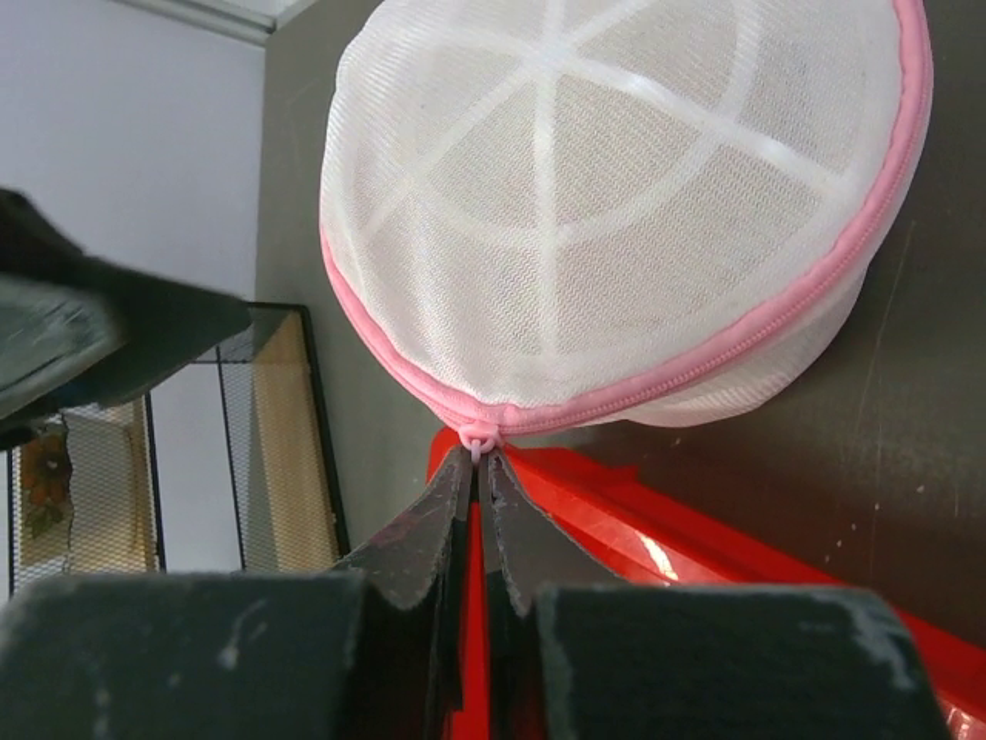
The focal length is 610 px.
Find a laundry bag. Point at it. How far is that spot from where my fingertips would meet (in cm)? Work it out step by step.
Where the fingertips would meet: pixel (477, 457), depth ≈ 14.9 cm
Laundry bag: pixel (604, 208), depth ≈ 13.2 cm
Ahead = object depth − fingertip depth = 13.2 − 14.9 = -1.7 cm
Right of the fingertips ≈ 2.8 cm
Down from the fingertips ≈ -5.6 cm
Distance = √(ahead² + right² + down²) = √((-1.7)² + 2.8² + (-5.6)²) = 6.5 cm
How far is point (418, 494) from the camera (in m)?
0.462
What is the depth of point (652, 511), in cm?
23.0
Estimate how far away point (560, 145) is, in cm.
13.5
